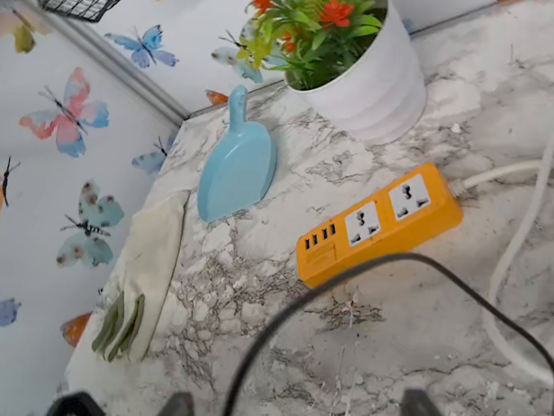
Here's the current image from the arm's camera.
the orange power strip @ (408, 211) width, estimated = 51 millimeters.
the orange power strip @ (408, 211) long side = 156 millimeters.
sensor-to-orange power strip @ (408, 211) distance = 388 millimeters.
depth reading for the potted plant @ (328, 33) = 403 millimeters.
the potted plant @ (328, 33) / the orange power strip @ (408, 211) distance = 163 millimeters.
